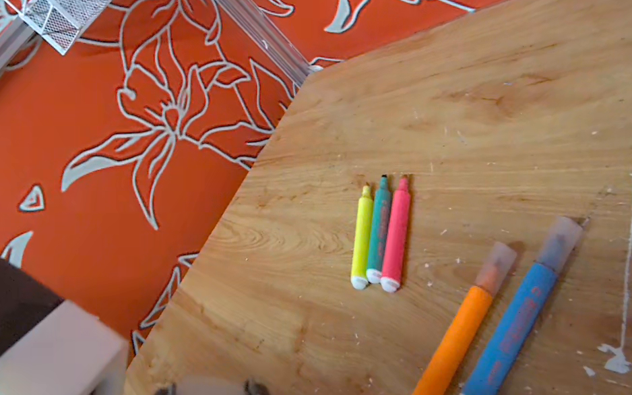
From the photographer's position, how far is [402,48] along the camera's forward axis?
0.67m

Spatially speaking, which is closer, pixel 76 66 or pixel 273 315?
pixel 273 315

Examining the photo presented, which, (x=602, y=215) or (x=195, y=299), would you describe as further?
(x=195, y=299)

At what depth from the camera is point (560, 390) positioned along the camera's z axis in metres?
0.30

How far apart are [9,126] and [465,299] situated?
62.4cm

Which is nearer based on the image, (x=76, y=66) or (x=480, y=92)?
(x=480, y=92)

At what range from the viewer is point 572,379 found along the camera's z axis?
0.996 feet

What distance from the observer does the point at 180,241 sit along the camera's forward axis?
76.5 centimetres

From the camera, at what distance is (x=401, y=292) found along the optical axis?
418 millimetres

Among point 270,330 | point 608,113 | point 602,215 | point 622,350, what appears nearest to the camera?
point 622,350

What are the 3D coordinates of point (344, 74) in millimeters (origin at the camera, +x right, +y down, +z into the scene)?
(40, -190, 753)

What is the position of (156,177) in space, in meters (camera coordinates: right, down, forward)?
(-0.275, -0.032, 0.737)

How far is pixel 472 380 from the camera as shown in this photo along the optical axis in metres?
0.32

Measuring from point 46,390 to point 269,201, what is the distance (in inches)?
23.03

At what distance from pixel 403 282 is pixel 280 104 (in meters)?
0.55

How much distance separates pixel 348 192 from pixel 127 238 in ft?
1.26

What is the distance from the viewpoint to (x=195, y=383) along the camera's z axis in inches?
3.58

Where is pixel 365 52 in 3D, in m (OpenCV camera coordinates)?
(0.077, -0.235, 0.794)

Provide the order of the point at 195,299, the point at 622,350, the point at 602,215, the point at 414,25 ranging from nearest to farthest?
the point at 622,350 → the point at 602,215 → the point at 195,299 → the point at 414,25

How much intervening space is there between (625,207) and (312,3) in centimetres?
55.1

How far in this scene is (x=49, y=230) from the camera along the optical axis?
2.071ft

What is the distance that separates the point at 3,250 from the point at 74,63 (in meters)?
0.29

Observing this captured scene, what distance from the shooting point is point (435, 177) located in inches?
18.57
